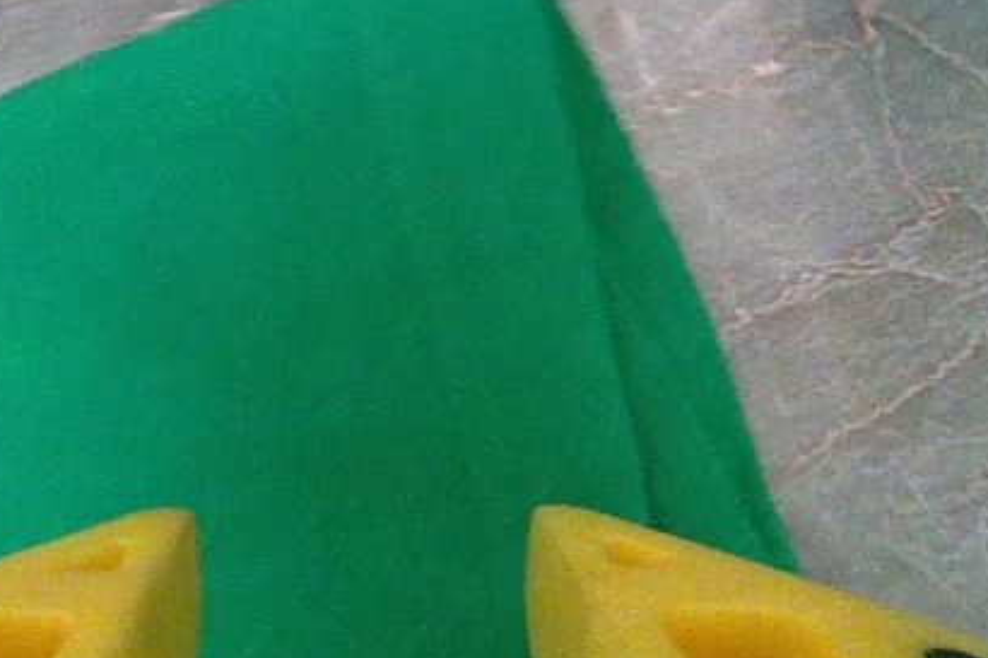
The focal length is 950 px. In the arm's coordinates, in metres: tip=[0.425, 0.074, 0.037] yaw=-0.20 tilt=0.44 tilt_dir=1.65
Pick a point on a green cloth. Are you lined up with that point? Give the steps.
Green cloth: at (314, 266)
Going straight down, the gripper lands at: (382, 490)
Offset right in the image ~ -0.009 m
Offset up in the image ~ 0.027 m
Image right, in the arm's axes = (cos(yaw), sin(yaw)) = (cos(-0.20), sin(-0.20)) = (0.980, -0.199)
Image up, in the arm's axes = (-sin(yaw), cos(yaw)) = (0.199, 0.980)
Move = offset right * image right + offset up * image up = -0.009 * (0.980, -0.199) + 0.027 * (0.199, 0.980) = (-0.003, 0.028) m
Goal = tip + move = (0.425, 0.074) + (-0.003, 0.028) = (0.422, 0.102) m
Length of the move = sqrt((-0.003)**2 + 0.028**2) = 0.028 m
Lined up (within 0.02 m)? 0.028 >= 0.02, so no
